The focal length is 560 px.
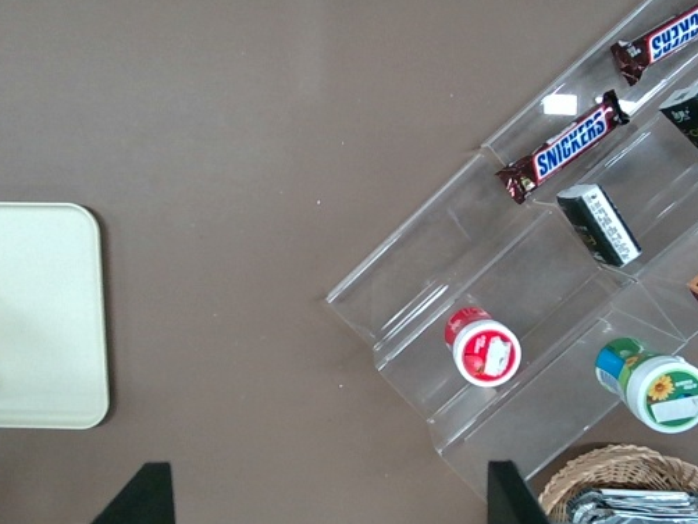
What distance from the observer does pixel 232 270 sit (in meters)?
0.613

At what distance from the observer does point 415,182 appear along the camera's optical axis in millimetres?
592

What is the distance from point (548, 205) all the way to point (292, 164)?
0.272 m

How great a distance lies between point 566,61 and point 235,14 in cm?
34.4

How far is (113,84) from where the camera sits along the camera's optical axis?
0.599 m

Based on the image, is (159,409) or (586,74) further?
(159,409)

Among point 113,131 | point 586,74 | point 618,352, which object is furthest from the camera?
point 113,131

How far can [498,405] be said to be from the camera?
0.518 meters

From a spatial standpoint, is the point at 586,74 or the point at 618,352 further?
the point at 586,74

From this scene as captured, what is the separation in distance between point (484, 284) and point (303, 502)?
0.330 meters

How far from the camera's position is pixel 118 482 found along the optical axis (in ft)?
2.148

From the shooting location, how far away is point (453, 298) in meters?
0.585

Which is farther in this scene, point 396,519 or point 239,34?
point 396,519

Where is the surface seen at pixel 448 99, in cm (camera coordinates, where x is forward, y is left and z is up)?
(58.0, -10.4, 17.1)

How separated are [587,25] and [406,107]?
200mm

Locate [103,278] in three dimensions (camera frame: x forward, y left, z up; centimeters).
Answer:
(62.2, 27.1, -1.9)

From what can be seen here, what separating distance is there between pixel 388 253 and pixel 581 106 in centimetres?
24.8

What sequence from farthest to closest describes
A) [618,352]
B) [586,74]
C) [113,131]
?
[113,131] → [586,74] → [618,352]

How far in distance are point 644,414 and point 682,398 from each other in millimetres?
26

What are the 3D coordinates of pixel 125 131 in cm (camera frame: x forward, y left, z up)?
(60.4, 23.7, 13.9)

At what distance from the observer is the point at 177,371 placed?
631 mm

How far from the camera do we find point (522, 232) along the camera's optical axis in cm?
58.4

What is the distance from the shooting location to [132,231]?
616 millimetres
